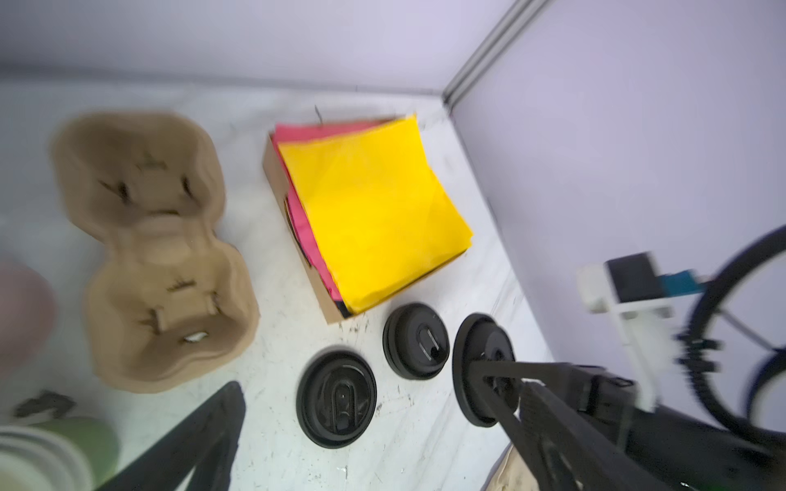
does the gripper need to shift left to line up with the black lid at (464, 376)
no
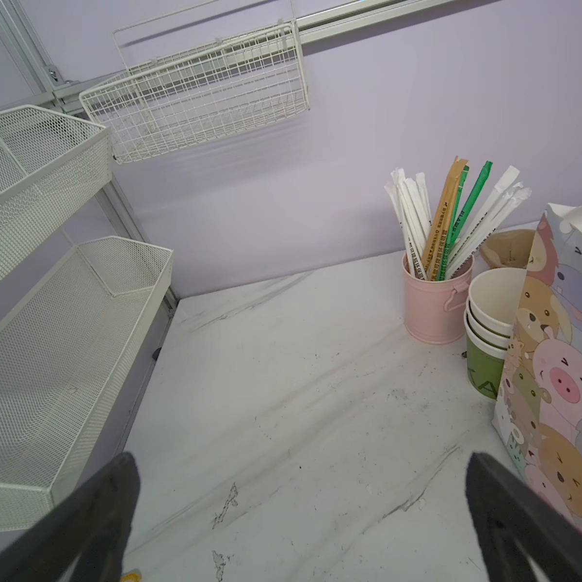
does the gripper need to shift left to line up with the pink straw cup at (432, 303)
no
